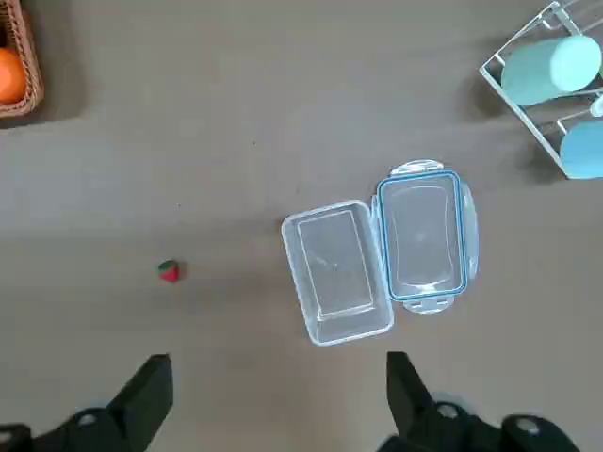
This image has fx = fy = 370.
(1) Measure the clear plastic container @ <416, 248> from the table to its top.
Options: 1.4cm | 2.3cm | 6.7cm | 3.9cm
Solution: 3.9cm
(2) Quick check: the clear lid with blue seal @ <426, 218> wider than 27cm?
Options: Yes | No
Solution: No
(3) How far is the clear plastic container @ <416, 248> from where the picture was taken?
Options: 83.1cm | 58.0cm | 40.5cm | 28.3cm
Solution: 58.0cm
